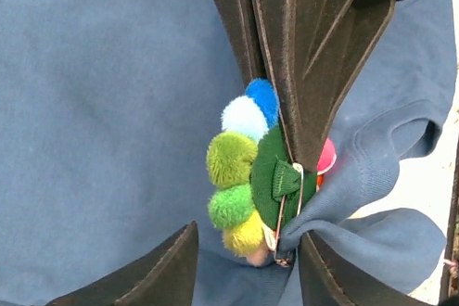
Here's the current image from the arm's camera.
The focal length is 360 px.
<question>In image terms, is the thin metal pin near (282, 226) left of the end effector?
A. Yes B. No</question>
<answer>B</answer>
